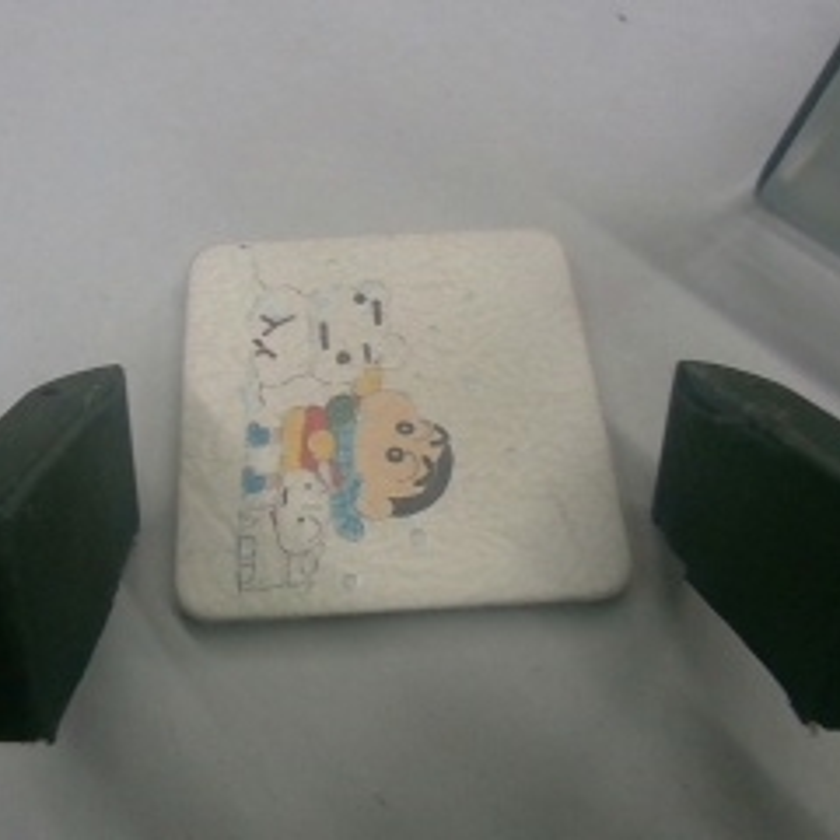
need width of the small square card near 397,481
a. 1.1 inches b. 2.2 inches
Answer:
b. 2.2 inches
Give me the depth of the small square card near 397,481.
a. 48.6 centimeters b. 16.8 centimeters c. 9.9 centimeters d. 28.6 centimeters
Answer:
c. 9.9 centimeters
